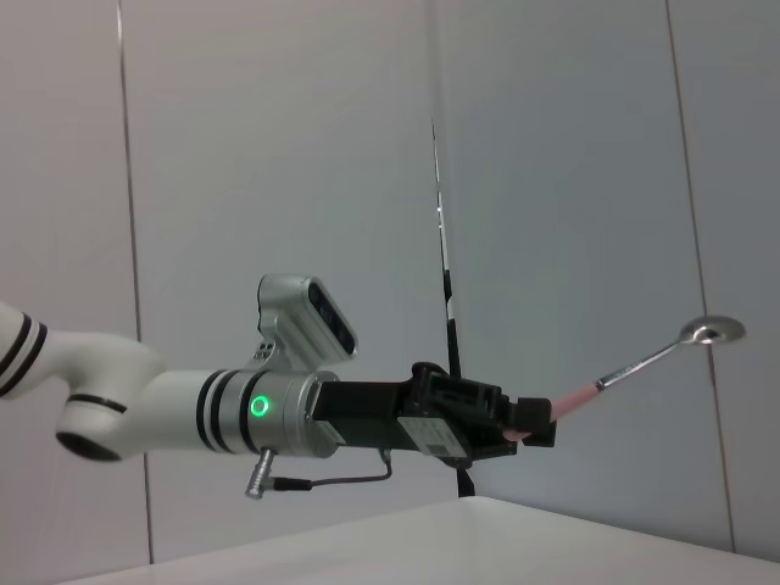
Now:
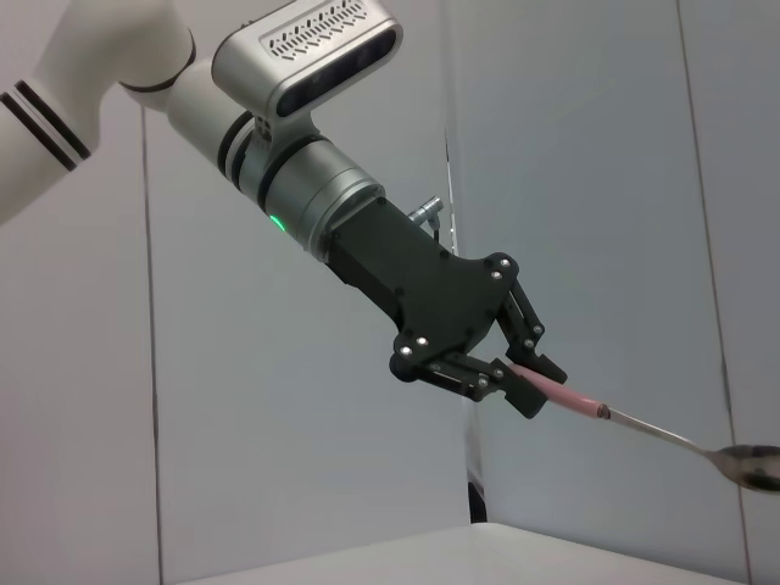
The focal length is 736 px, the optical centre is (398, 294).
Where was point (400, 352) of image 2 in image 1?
moved
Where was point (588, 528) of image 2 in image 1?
[574, 500]
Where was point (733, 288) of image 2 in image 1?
[718, 260]
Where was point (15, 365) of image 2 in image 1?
out of view
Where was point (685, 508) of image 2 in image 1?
[670, 479]
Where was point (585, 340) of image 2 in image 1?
[572, 315]
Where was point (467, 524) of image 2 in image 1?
[455, 498]
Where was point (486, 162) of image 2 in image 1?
[473, 137]
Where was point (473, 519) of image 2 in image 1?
[461, 494]
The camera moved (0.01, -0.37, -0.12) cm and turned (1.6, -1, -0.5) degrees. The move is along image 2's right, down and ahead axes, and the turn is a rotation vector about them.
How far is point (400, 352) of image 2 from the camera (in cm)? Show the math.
Same point in image 1: it moved, so can't triangulate
Depth by eye ≈ 35.9 cm
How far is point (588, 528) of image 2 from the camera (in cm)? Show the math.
Same point in image 1: (574, 500)
Lens distortion: small
With the camera's turn undone = (574, 500) rotated by (-1.6, 1, 0.5) degrees = (587, 525)
Disparity in y = 525 - 528 = -3 px, too small to triangulate
Depth by eye ≈ 88.6 cm
